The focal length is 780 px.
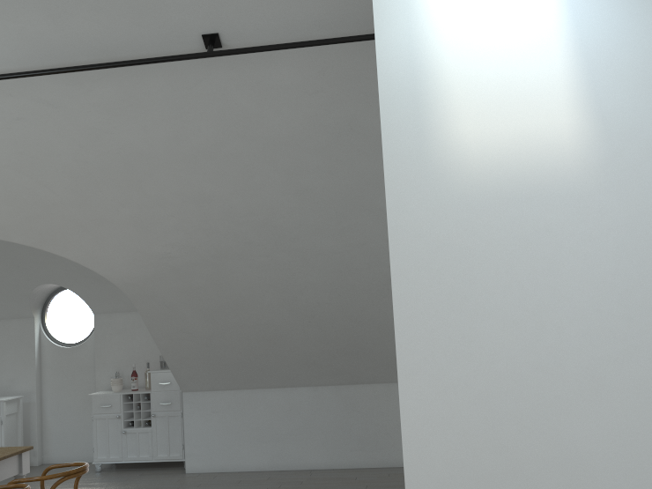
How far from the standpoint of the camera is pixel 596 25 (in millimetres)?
3598

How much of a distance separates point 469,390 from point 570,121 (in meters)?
1.31

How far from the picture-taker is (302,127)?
5.90 m

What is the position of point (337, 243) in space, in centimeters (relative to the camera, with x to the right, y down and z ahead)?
(10, -1, 690)

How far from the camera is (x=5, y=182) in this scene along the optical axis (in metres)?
6.46

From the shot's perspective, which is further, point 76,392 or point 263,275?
point 76,392

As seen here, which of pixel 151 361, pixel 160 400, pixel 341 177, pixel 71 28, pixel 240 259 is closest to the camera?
pixel 71 28

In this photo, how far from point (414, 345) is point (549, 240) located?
2.55ft

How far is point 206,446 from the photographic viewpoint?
887 centimetres

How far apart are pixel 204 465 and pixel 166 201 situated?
12.0ft

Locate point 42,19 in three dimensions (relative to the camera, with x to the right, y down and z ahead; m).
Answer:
(-1.92, -1.52, 5.26)

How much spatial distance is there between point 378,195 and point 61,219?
9.09ft

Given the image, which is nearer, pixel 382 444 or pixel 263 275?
pixel 263 275

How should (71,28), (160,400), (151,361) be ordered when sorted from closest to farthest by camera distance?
(71,28) < (160,400) < (151,361)

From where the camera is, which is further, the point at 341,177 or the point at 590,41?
the point at 341,177

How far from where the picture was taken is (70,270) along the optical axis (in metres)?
9.40

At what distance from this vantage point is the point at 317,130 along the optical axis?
5.92 metres

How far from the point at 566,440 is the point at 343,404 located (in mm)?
5366

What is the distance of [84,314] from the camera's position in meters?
44.9

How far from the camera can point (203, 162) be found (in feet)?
20.4

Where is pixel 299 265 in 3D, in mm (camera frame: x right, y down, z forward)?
(-247, 193, 7149)

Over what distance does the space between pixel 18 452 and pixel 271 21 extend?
12.4ft

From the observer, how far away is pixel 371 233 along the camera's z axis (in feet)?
22.2
